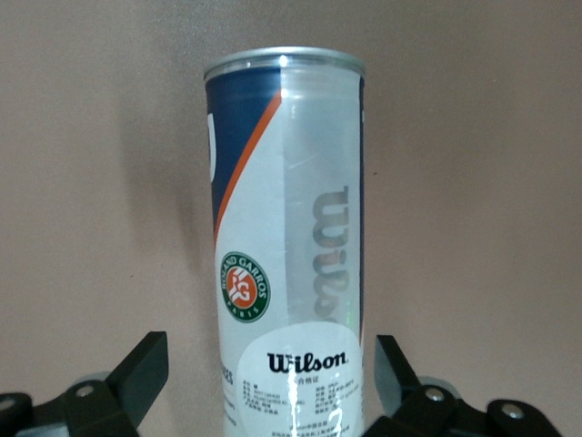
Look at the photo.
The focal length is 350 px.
**Question:** Compute the distance between the fingertips and the can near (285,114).
**Answer:** 10.8 cm

